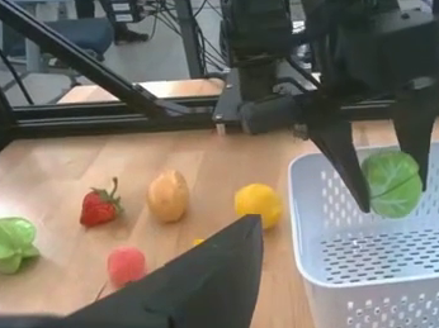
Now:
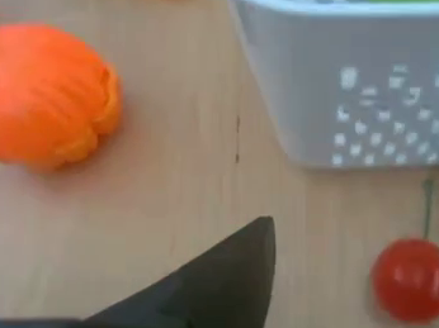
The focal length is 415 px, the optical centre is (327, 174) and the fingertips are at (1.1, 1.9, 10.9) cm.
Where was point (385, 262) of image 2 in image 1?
out of view
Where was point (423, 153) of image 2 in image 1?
out of view
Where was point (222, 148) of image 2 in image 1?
out of view
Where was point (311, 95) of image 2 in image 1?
[335, 315]
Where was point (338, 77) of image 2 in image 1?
[346, 306]
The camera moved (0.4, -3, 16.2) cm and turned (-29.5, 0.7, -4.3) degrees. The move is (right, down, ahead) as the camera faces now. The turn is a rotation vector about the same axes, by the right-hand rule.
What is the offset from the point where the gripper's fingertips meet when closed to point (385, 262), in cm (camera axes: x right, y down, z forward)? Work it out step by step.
Same point in image 1: out of view, so can't triangulate
Depth: about 12.6 cm
Right of the camera = (x - centre x) * depth / focal length = (385 - 327) * 12.6 / 415 = 1.8 cm
Down from the camera = (y - centre y) * depth / focal length = (262 - 174) * 12.6 / 415 = 2.7 cm
From the fingertips = (right, down, depth) - fingertips = (1.8, 2.7, 12.6) - (1.1, 1.9, 10.9) = (0.7, 0.8, 1.7) cm
Would closing now pinch that exact spot? maybe
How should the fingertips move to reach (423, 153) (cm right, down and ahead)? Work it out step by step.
Same point in image 1: out of view, so can't triangulate
Depth: about 14.0 cm
Right of the camera = (x - centre x) * depth / focal length = (423 - 327) * 14.0 / 415 = 3.2 cm
Down from the camera = (y - centre y) * depth / focal length = (153 - 174) * 14.0 / 415 = -0.7 cm
From the fingertips = (right, down, depth) - fingertips = (3.2, -0.7, 14.0) - (1.1, 1.9, 10.9) = (2.1, -2.6, 3.1) cm
Would closing now pinch that exact spot? no
